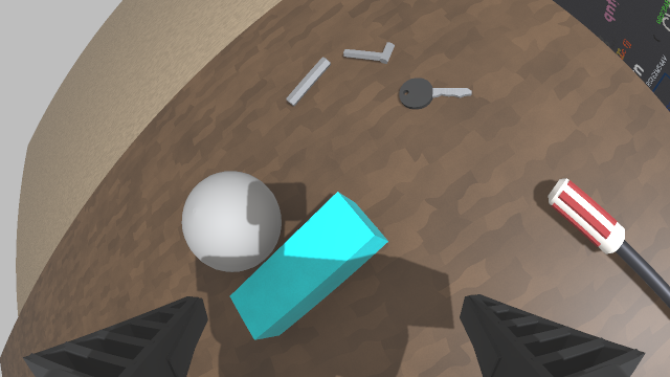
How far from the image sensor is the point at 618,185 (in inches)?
5.59

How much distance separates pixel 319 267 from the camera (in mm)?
180

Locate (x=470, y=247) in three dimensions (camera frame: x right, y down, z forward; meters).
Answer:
(0.077, 0.034, 0.174)

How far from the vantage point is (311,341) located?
19.8 centimetres

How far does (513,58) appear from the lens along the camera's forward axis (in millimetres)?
190

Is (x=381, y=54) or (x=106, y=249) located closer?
(x=381, y=54)

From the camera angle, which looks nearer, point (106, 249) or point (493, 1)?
point (493, 1)

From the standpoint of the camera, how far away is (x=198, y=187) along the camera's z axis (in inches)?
7.44

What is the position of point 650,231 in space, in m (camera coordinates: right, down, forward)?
(0.183, 0.025, 0.126)

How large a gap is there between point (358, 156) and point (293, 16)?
17.6 centimetres

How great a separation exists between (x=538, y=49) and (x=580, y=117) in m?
0.058

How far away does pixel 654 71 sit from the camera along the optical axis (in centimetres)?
30.4

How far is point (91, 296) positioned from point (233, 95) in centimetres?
32.3

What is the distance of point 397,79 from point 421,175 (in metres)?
0.076

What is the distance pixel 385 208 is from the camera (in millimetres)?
202

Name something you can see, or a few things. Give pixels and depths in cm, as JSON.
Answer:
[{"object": "ball", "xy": [231, 221], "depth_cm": 17.7}, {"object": "block", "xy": [307, 267], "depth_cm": 18.3}, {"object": "screwdriver", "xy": [603, 231], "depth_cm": 12.8}, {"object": "hex key", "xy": [372, 54], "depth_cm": 23.1}]

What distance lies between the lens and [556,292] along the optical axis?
0.145 metres

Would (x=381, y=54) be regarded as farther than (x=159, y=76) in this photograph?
No
